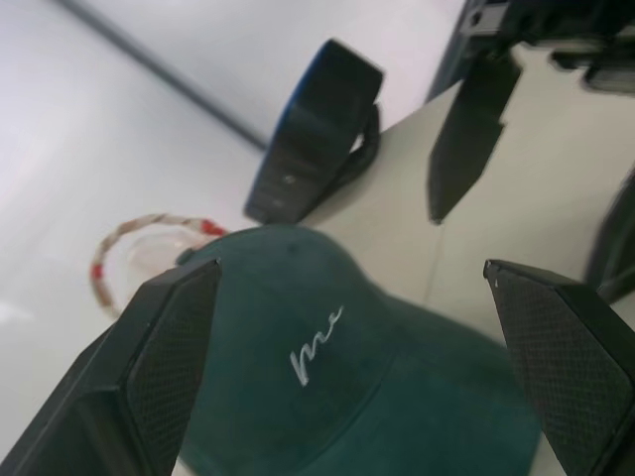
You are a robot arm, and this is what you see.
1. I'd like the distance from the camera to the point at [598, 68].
0.135 meters.
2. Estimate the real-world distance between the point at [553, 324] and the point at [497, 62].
0.131 meters.
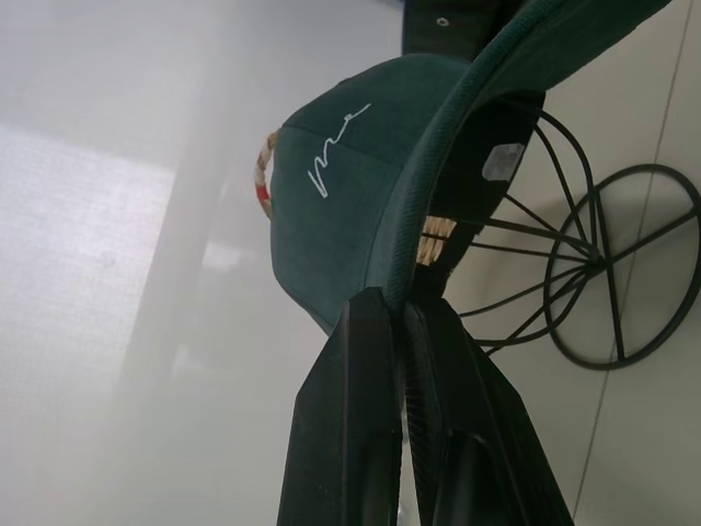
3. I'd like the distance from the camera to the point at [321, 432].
0.062 meters.
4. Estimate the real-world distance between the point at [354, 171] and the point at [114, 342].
0.519 meters.
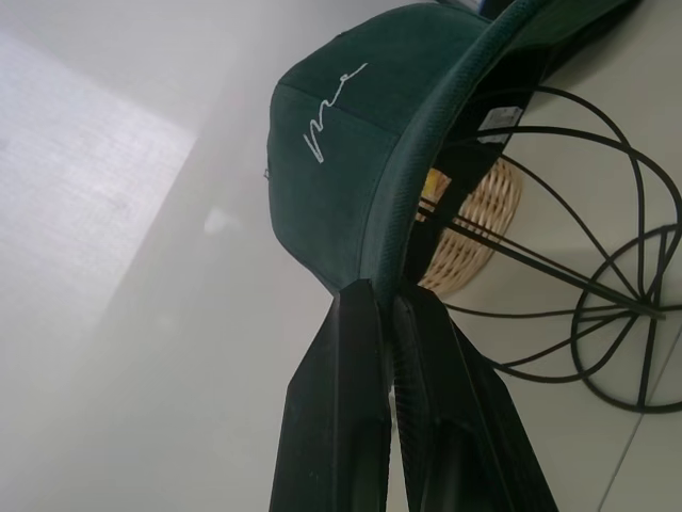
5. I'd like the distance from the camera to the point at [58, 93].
0.529 meters.
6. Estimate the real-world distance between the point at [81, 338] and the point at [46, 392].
0.077 meters.
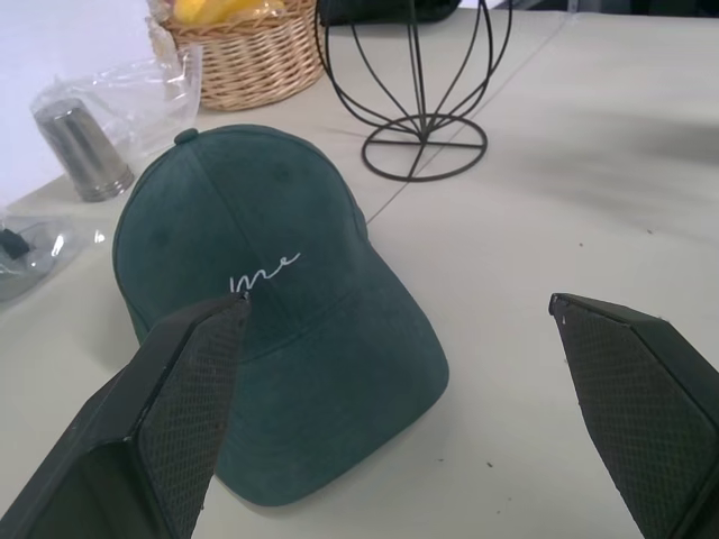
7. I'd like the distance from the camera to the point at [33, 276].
0.368 meters.
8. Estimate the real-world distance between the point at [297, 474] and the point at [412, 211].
0.210 meters.
